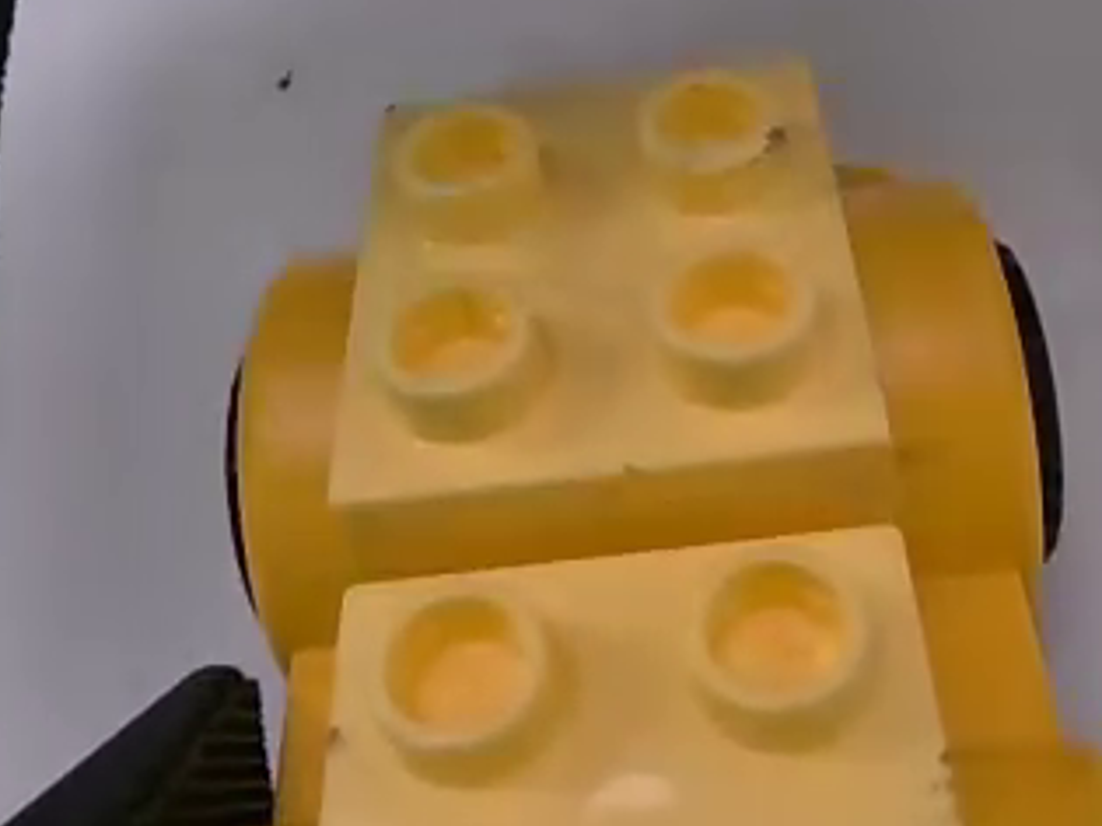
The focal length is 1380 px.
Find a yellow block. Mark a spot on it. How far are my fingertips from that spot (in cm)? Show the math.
Where the fingertips would meet: pixel (693, 743), depth ≈ 9.5 cm
Yellow block: pixel (645, 817), depth ≈ 6.6 cm
Ahead = object depth − fingertip depth = 6.6 − 9.5 = -2.9 cm
Right of the fingertips ≈ -0.3 cm
Down from the fingertips ≈ -0.7 cm
Total distance = √(ahead² + right² + down²) = √((-2.9)² + (-0.3)² + (-0.7)²) = 3.0 cm
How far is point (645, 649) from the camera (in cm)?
7.2
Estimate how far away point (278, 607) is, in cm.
9.1
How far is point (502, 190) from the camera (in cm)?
9.0
